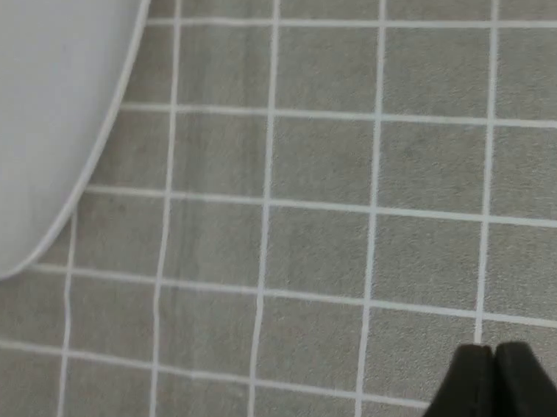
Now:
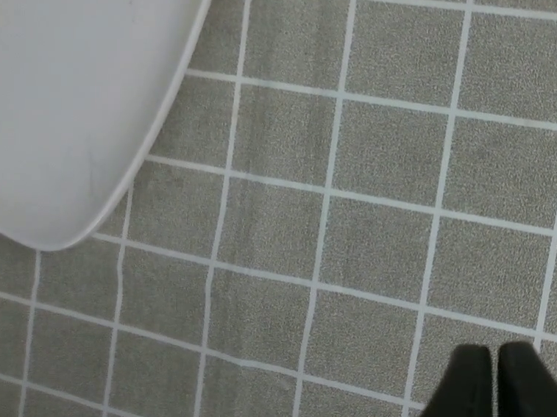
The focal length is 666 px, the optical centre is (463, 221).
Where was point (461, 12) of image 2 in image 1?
[375, 29]
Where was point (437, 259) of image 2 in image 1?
[376, 255]
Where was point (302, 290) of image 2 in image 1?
[248, 297]
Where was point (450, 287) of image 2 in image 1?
[392, 280]
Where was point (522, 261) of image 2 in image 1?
[457, 247]
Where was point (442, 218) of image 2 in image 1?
[378, 215]
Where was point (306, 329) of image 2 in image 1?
[256, 337]
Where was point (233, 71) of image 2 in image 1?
[167, 101]
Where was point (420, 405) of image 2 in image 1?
[372, 397]
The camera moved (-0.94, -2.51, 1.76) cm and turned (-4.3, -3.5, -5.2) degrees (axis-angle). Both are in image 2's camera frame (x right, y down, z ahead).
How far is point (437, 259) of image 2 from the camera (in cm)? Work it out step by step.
Same point in image 1: (376, 255)
Lens distortion: small
Without the rotation = (376, 255) rotated by (4.3, 3.5, 5.2) degrees = (417, 199)
Disparity in y = 199 - 259 = -60 px
Pixels from centre = 199 - 221 = -22 px
Depth = (focal length · move down - pixels from centre · move ahead) / disparity = (666 · (-2.51) - (-22) · 1.76) / (-60) = (-1671.66 - (-38.72)) / (-60) = -1632.94 / (-60) = 27.2 cm
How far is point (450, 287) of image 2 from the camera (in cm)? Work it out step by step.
Same point in image 1: (392, 280)
Lens distortion: small
Without the rotation = (392, 280) rotated by (4.3, 3.5, 5.2) degrees = (430, 225)
Disparity in y = 225 - 287 = -62 px
Pixels from centre = 225 - 221 = 4 px
Depth = (focal length · move down - pixels from centre · move ahead) / disparity = (666 · (-2.51) - 4 · 1.76) / (-62) = (-1671.66 - 7.04) / (-62) = -1678.7 / (-62) = 27.1 cm
